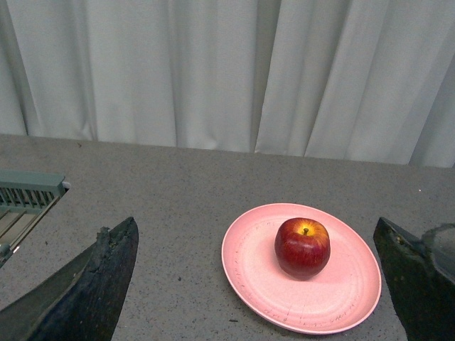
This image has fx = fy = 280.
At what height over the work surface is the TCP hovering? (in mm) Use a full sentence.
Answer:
To bring its tips level with the work surface, the hand must descend 279 mm.
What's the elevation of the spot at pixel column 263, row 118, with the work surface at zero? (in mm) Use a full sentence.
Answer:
Relative to the work surface, the height of the spot at pixel column 263, row 118 is 102 mm.
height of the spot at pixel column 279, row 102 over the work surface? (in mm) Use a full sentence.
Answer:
The spot at pixel column 279, row 102 is 142 mm above the work surface.
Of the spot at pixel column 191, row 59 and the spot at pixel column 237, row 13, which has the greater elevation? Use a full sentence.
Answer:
Of the spot at pixel column 191, row 59 and the spot at pixel column 237, row 13, the spot at pixel column 237, row 13 is higher.
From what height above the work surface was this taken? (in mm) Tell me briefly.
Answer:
The camera is 350 mm above the work surface.
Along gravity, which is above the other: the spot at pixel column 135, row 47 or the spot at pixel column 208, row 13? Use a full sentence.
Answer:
The one that's higher is the spot at pixel column 208, row 13.
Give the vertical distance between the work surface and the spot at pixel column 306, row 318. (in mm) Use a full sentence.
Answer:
Relative to the work surface, the height of the spot at pixel column 306, row 318 is 0 mm.
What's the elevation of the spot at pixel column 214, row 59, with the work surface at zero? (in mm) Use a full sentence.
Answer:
Measured up from the work surface, the spot at pixel column 214, row 59 is at 223 mm.
